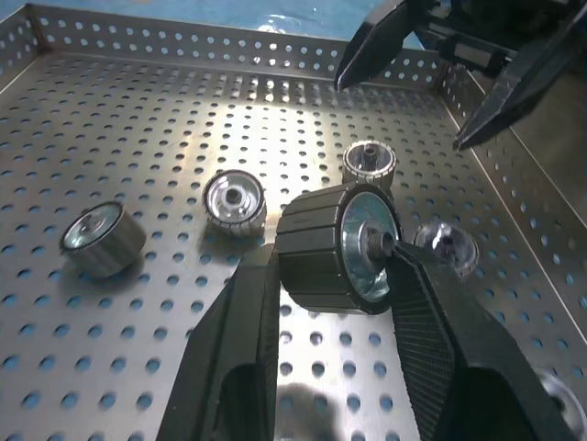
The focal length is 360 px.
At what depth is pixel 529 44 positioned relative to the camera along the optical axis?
14.1cm

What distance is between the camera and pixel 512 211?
25.3cm

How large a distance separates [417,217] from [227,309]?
197 mm

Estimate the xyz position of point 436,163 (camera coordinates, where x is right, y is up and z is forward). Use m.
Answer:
(0.114, 0.049, 0.287)

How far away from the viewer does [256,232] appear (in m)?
0.215

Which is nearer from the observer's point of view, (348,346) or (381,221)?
(381,221)

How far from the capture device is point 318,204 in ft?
0.342

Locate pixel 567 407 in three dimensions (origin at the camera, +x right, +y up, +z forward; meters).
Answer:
(0.118, -0.079, 0.154)

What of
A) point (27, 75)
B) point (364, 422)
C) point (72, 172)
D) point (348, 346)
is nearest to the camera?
point (364, 422)

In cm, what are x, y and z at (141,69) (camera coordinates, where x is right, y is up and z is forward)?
(-14.3, 14.7, 33.4)

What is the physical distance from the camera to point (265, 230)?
0.729 ft

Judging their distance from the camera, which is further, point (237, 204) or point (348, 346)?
point (237, 204)

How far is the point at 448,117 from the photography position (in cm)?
33.9

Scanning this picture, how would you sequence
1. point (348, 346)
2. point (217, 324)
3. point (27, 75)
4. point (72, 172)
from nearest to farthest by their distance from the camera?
point (217, 324) < point (348, 346) < point (72, 172) < point (27, 75)

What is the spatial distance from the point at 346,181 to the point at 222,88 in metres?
0.160

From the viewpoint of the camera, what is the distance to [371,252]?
102 millimetres

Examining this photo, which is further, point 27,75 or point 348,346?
point 27,75

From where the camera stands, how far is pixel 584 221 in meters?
0.202

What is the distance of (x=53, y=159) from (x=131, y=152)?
0.051 metres

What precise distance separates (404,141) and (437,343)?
10.36 inches

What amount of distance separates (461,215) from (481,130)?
13.1cm

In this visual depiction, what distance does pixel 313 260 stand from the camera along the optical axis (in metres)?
0.096

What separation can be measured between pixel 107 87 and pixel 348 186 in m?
0.292
